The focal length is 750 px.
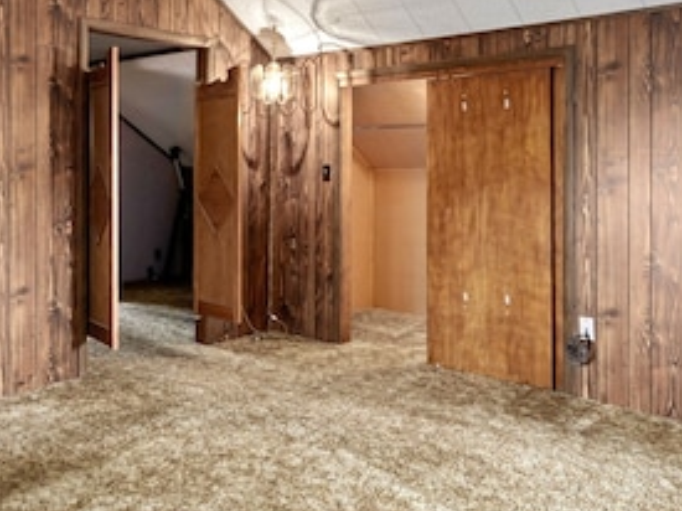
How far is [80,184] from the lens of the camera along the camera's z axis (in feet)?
13.9

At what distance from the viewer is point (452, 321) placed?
480cm

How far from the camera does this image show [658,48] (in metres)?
3.82

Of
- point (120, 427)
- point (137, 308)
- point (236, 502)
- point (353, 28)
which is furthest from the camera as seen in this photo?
point (137, 308)

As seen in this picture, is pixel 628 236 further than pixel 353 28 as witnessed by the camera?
No

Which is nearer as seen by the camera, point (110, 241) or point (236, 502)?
point (236, 502)

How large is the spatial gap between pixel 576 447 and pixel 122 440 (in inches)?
79.8

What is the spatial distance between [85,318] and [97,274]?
1.05 ft

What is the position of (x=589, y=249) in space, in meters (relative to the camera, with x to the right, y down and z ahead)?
(1.32, -0.05, 4.18)

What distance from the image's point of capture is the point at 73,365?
14.2ft

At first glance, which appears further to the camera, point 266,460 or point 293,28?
point 293,28

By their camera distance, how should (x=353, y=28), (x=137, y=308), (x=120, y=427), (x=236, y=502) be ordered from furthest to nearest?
(x=137, y=308)
(x=353, y=28)
(x=120, y=427)
(x=236, y=502)

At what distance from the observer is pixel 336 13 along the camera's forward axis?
468 centimetres

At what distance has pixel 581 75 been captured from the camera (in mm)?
4093

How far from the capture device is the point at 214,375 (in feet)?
14.8

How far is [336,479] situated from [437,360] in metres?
1.88

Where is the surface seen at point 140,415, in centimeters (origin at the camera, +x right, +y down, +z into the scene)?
(-101, 78, 379)

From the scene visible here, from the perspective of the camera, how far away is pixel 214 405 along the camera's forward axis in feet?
13.0

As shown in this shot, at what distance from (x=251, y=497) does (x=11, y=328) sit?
6.17ft

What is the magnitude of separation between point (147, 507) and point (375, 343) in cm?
271

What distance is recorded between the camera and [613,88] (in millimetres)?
3988

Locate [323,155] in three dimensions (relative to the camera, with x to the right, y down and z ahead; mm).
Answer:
(-135, -722, 5258)

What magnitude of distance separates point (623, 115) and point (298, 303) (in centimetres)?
259
